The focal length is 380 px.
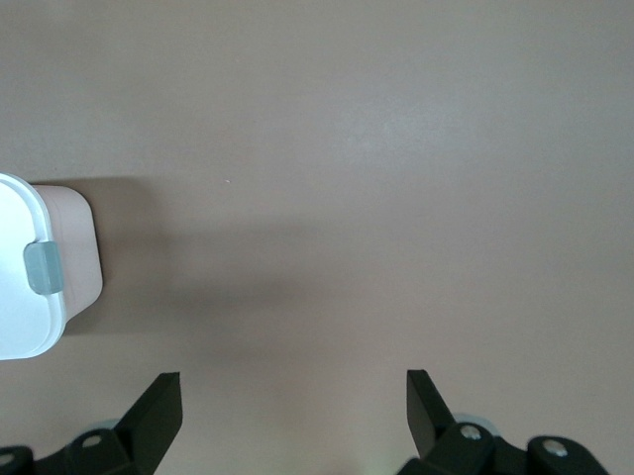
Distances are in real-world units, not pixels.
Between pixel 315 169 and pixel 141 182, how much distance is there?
27.0cm

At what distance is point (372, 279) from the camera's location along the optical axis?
60.3cm

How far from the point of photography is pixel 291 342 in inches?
24.66

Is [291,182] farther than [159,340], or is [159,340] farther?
[159,340]

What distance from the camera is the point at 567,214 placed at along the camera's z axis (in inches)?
22.57

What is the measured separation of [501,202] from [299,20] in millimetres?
397

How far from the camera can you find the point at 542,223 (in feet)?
1.894

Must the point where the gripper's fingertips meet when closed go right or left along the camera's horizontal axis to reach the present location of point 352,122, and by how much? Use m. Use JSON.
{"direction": "right", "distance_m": 0.059}

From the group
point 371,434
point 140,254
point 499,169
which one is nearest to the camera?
point 499,169

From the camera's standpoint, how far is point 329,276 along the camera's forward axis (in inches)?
23.79

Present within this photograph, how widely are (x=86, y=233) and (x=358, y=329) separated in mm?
441

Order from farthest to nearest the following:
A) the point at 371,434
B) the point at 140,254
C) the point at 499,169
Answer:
the point at 371,434 → the point at 140,254 → the point at 499,169

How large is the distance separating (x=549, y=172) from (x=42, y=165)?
2.533 ft

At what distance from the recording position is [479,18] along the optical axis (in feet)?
1.740

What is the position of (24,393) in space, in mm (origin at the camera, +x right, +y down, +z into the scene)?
(-512, 268, 659)

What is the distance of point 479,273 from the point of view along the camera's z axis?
1.951 ft

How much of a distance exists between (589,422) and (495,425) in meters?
0.153

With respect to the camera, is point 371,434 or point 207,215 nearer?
point 207,215

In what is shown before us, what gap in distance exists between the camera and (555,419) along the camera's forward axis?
0.633m

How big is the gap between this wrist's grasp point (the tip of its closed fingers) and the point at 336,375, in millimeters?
500

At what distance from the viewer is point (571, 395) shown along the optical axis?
2.049 feet

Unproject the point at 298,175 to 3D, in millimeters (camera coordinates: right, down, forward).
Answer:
(-31, -96, 579)

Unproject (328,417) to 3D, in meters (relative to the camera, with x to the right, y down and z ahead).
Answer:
(0.015, 0.303, 0.648)

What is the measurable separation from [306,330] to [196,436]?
28.0cm

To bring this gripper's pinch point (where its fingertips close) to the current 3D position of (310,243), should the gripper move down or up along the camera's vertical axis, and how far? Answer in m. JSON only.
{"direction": "up", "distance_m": 0.052}

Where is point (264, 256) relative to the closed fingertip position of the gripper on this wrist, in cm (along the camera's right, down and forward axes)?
(-7.5, -3.2, 43.9)

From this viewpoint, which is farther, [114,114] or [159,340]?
[159,340]
